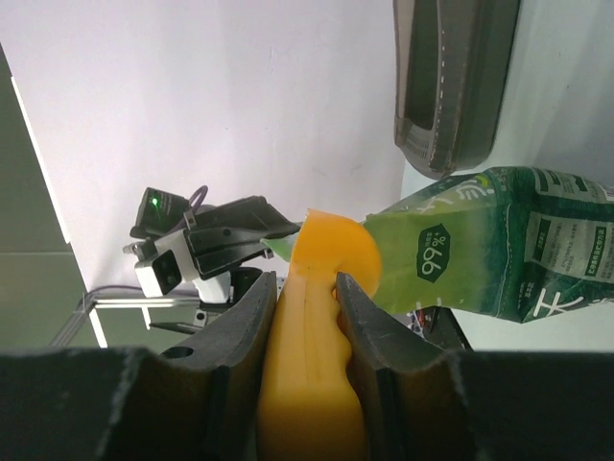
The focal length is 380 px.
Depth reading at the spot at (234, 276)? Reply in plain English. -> Around 0.75 metres.
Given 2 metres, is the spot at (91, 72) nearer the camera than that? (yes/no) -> Yes
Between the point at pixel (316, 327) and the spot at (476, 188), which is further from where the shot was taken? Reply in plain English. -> The spot at (476, 188) is deeper.
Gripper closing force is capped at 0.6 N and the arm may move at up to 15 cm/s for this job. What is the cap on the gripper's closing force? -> The closing force is capped at 0.6 N.
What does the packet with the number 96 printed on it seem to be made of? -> It seems to be made of thin, flexible plastic.
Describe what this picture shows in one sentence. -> A gripper with orange fingertips is next to a green plastic packet on a white surface, with a robotic arm or gripper on the far side and a dark, rounded-edged object nearby.
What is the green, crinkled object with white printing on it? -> A plastic packet
